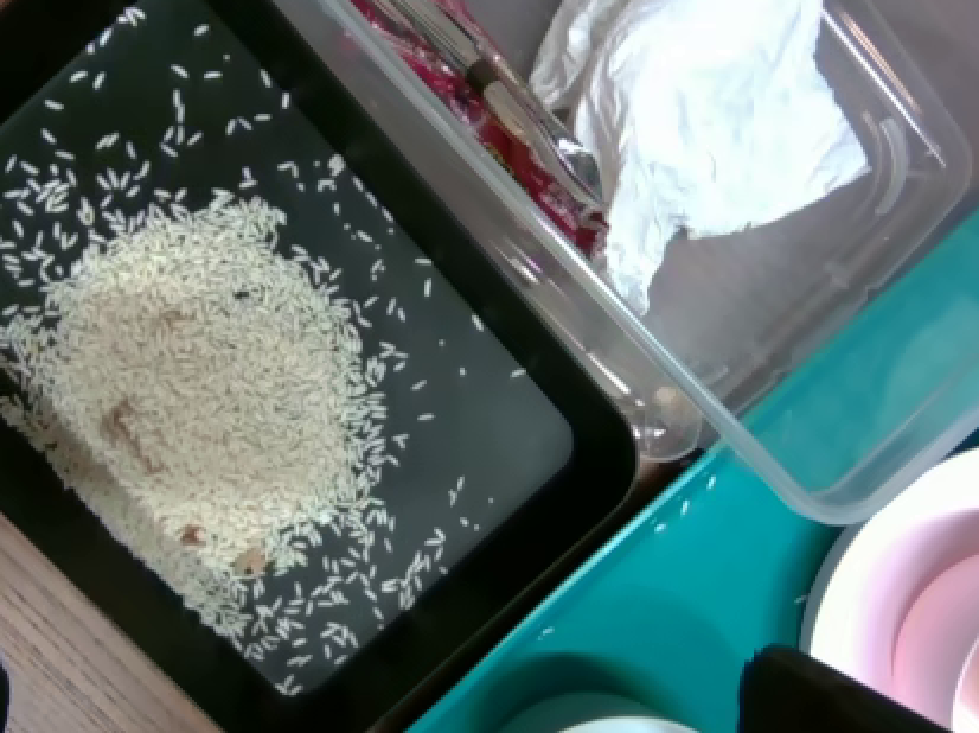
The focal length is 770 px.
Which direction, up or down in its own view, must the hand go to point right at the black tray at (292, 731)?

down

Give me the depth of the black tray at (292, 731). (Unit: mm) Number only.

317

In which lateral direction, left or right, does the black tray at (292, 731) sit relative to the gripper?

left

